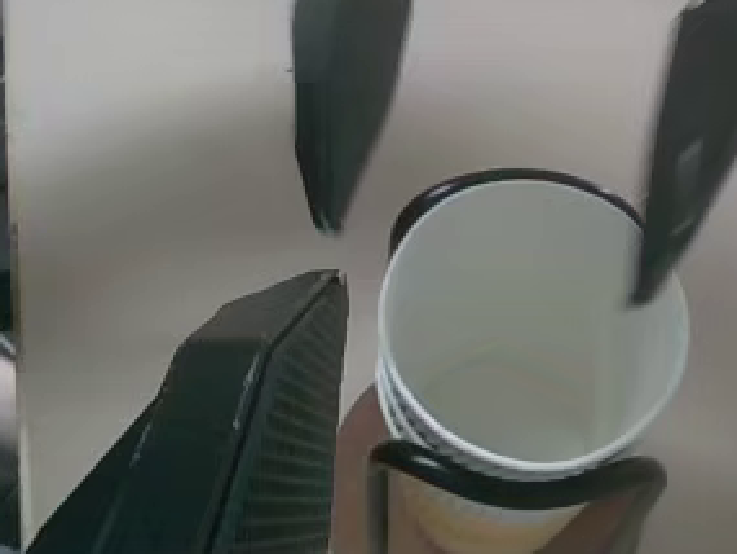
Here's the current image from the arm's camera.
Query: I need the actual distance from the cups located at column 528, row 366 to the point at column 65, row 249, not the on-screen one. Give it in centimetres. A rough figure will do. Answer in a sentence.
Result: They're about 17 centimetres apart.
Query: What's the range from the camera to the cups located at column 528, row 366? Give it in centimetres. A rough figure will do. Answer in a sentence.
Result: The depth is 31 centimetres.
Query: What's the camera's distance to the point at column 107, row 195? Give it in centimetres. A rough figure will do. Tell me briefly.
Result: Around 38 centimetres.
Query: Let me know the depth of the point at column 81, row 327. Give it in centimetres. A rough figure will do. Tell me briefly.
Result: 36 centimetres from the camera.
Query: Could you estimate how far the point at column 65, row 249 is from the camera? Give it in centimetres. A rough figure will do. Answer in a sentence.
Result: It's 37 centimetres away.
